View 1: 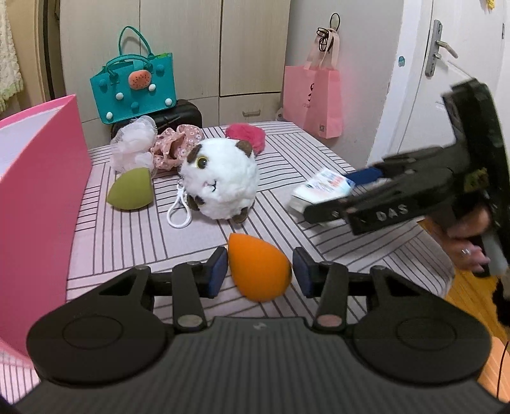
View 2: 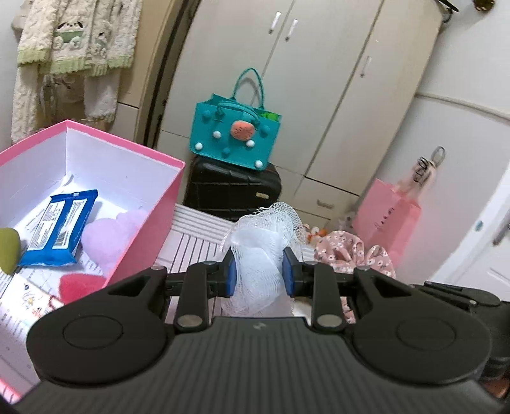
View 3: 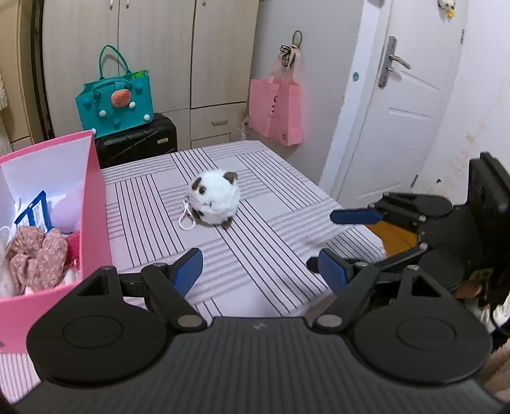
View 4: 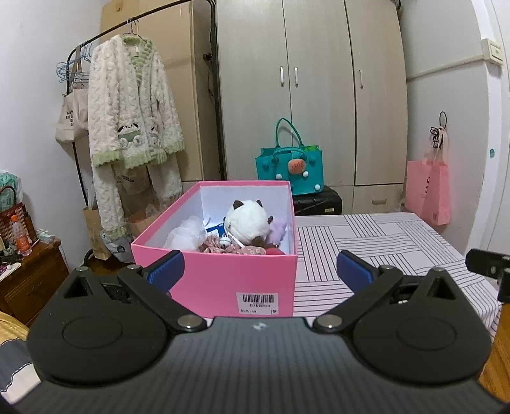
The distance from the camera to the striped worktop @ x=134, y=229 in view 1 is 20.5 cm.
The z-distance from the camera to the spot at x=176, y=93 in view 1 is 94.1 cm.
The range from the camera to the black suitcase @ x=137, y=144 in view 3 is 83.8 cm.
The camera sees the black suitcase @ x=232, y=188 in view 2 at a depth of 86.9 cm.
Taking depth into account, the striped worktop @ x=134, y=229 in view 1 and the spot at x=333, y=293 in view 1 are 19.4 cm apart.
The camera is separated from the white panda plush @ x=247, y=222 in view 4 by 38.1 cm.
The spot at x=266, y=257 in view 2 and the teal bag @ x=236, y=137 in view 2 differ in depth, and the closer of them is the spot at x=266, y=257 in view 2.
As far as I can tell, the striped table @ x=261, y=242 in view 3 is 32.1 cm from the camera.
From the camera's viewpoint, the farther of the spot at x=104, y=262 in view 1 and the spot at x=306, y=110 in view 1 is the spot at x=306, y=110 in view 1.
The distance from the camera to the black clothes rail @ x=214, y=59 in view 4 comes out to 112.3 cm.
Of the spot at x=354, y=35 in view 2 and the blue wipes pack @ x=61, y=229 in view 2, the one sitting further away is the spot at x=354, y=35 in view 2.
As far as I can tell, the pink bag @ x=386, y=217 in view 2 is 84.1 cm from the camera.
